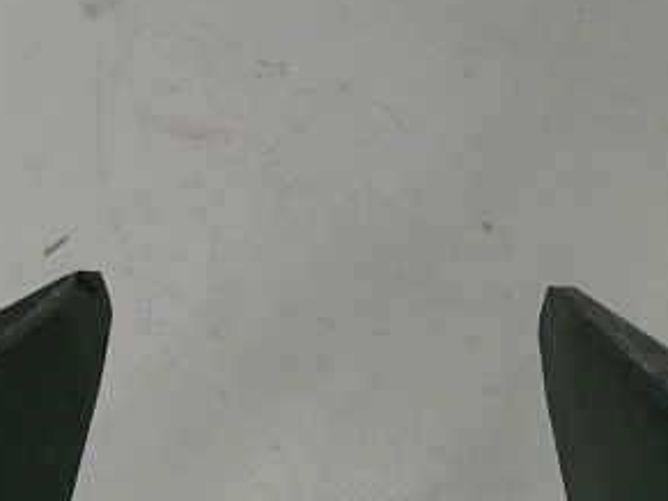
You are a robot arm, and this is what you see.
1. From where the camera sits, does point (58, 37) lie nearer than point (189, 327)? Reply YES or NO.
NO
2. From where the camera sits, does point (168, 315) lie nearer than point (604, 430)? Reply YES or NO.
NO
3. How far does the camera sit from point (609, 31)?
Approximately 40.7 cm.
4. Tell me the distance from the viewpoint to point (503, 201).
Approximately 37.9 cm.
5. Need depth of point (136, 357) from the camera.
About 37.0 cm from the camera.
